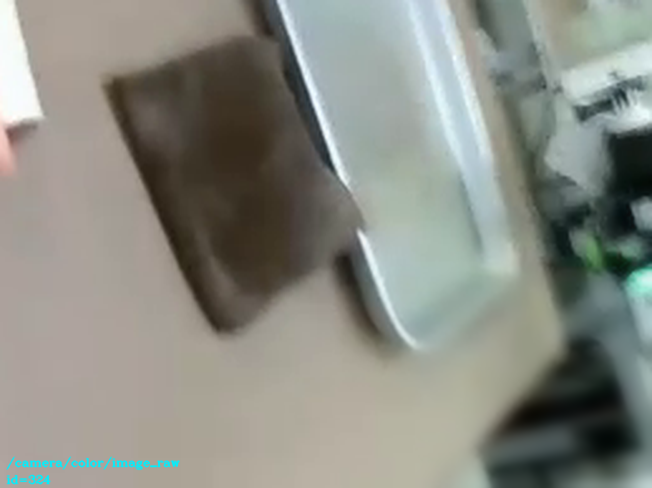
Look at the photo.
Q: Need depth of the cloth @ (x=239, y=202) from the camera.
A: ~56.6 centimeters
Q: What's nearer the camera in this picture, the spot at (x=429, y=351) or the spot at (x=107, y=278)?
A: the spot at (x=107, y=278)
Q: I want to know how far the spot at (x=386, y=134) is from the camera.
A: ~78.3 centimeters
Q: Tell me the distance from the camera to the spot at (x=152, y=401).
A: ~48.0 centimeters
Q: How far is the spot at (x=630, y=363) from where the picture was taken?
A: ~191.6 centimeters
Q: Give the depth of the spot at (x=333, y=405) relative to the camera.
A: ~61.6 centimeters
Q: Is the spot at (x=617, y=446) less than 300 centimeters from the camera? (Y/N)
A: Y
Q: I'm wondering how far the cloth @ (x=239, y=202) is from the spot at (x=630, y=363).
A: ~155.6 centimeters
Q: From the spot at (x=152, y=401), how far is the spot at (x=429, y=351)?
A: ~32.6 centimeters
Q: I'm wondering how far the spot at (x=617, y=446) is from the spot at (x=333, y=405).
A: ~159.3 centimeters
